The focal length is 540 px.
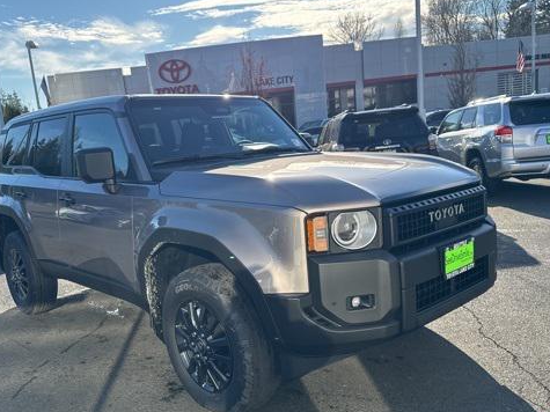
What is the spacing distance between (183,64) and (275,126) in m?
29.1

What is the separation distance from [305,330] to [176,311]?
3.37ft

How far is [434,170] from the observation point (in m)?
3.54

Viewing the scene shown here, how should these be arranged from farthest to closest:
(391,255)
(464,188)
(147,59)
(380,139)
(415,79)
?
(415,79)
(147,59)
(380,139)
(464,188)
(391,255)

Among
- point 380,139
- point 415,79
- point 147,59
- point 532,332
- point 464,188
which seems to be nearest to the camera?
point 464,188

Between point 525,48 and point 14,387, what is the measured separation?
47558 mm

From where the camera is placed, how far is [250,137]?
4399 mm

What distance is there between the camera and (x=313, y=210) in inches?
109

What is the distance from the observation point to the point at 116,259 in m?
3.96

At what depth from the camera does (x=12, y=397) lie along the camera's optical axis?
12.1 feet

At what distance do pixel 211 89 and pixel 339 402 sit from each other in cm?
3066

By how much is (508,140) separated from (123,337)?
7.48 m

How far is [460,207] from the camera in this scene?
3406 millimetres

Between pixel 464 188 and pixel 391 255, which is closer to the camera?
pixel 391 255

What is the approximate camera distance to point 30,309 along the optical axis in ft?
17.6

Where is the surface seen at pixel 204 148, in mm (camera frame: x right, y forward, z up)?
(-525, 4028, 425)

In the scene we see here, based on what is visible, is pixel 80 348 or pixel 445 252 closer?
pixel 445 252

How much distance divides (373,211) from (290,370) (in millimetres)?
995

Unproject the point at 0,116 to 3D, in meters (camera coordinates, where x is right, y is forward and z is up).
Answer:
(-11.64, 22.71, 3.81)

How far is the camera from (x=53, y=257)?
4.78 metres

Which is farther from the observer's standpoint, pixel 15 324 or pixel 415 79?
pixel 415 79

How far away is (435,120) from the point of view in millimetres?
27705

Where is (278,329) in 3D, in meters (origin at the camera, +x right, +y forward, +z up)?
(0.02, 2.85, -0.65)
